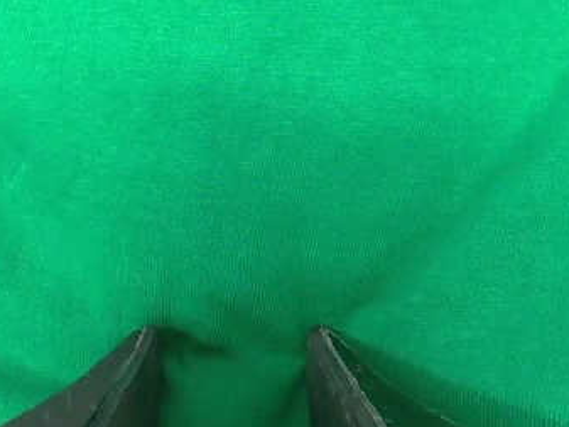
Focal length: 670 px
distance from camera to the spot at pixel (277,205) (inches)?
approx. 5 in

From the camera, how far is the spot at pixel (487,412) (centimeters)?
approx. 13 cm

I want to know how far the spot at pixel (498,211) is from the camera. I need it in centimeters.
approx. 13 cm

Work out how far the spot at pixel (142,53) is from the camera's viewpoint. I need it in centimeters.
approx. 14 cm

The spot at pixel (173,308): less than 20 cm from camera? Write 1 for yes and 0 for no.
1

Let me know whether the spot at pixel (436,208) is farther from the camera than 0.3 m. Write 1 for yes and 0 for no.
0

